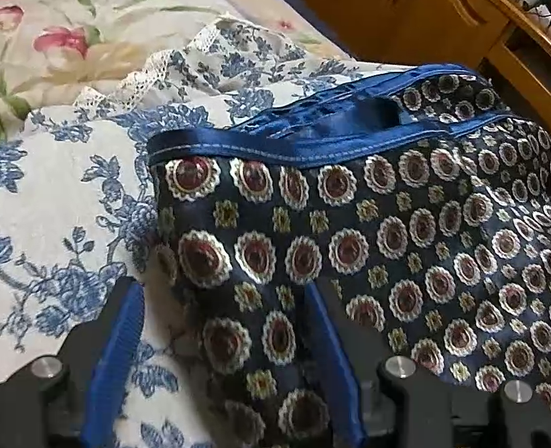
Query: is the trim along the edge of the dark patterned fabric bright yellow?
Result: no, the trim is blue
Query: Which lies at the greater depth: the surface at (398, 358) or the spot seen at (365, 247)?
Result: The spot seen at (365, 247).
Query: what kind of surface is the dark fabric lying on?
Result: it's lying on a white cloth with a blue floral print.
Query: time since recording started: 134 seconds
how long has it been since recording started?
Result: it's been 134 seconds since recording started.
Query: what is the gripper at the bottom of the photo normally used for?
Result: it's used for grasping and holding things so they can be moved.
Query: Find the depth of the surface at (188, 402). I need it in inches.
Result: Approx. 5.2 in.
